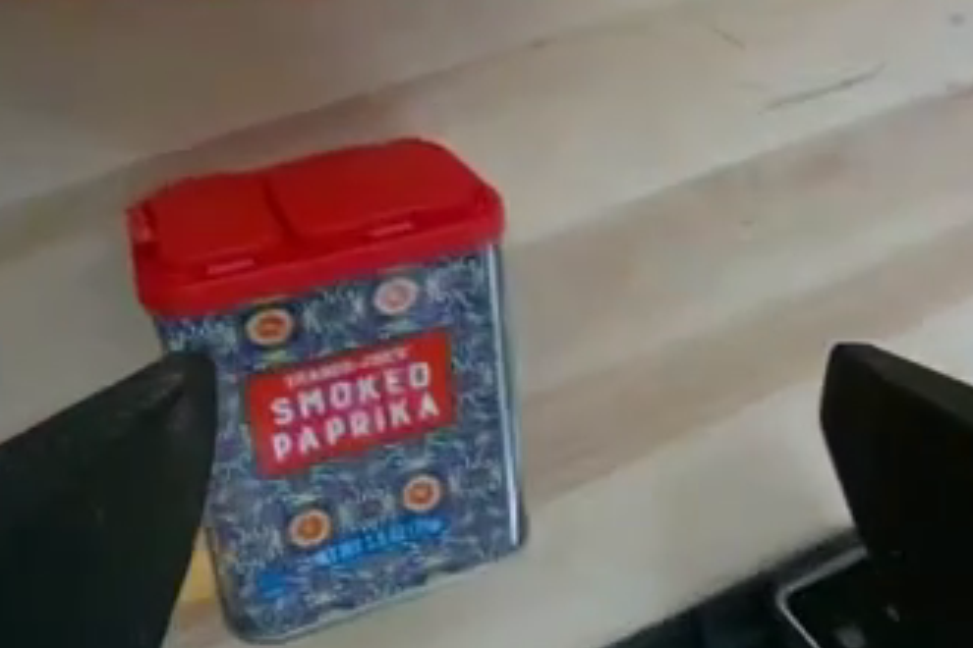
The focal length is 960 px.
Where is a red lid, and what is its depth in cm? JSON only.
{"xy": [246, 237], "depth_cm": 16.3}
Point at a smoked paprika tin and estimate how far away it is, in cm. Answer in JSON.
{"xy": [314, 263], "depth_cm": 15.9}
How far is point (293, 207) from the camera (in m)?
0.171
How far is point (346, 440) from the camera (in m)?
0.178
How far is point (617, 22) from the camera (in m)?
0.216
